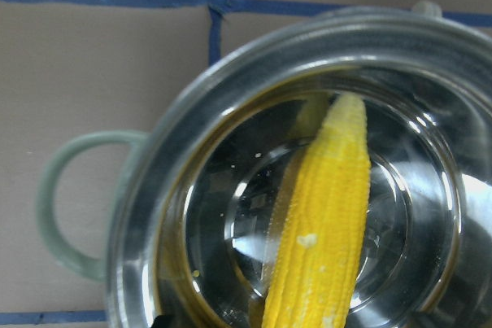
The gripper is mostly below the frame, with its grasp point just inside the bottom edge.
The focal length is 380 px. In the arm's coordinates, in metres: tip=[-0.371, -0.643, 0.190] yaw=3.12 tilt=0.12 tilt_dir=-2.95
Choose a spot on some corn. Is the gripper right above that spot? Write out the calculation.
Corn: at (306, 307)
Where the gripper would land: (257, 249)
Offset right in the image ≈ 0.021 m
Offset up in the image ≈ -0.019 m
Image right, in the arm's axes = (cos(yaw), sin(yaw)) = (cos(3.12), sin(3.12)) = (-1.000, 0.022)
Image up, in the arm's axes = (-sin(yaw), cos(yaw)) = (-0.022, -1.000)
Move = offset right * image right + offset up * image up = 0.021 * (-1.000, 0.022) + (-0.019) * (-0.022, -1.000) = (-0.021, 0.019) m
Target = tip + move = (-0.371, -0.643) + (-0.021, 0.019) = (-0.392, -0.624) m
Distance to move = sqrt((-0.021)^2 + 0.019^2) = 0.028 m
Lined up (within 0.02 m)? 0.028 >= 0.02, so no
